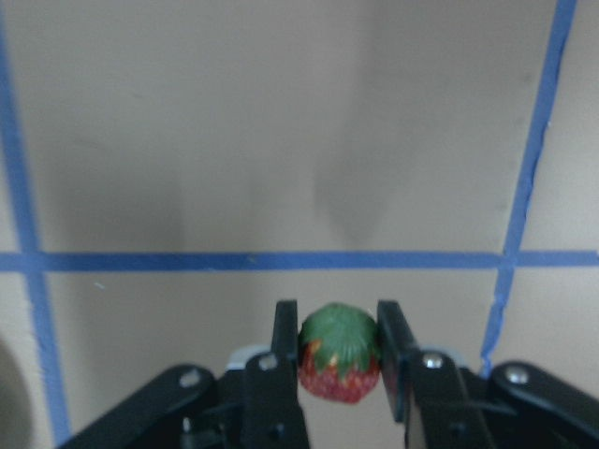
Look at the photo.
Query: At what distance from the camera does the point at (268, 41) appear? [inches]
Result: 7.0 inches
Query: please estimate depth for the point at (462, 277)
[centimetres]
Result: 23.0 centimetres
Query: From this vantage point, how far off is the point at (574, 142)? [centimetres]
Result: 21.5 centimetres
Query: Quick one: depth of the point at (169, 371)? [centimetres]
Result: 10.7 centimetres
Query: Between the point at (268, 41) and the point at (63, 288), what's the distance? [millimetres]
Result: 143 millimetres
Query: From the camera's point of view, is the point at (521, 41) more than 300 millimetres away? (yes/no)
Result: no
